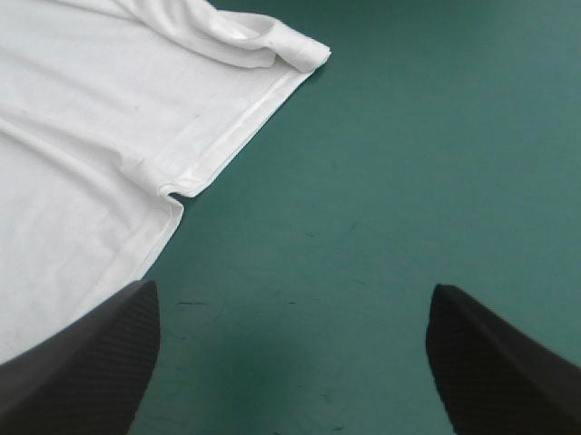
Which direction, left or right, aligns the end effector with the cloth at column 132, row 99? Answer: left
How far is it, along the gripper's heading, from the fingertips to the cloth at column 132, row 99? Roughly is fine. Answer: 11 in
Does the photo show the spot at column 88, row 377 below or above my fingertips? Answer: below
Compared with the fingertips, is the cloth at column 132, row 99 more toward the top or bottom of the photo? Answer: top
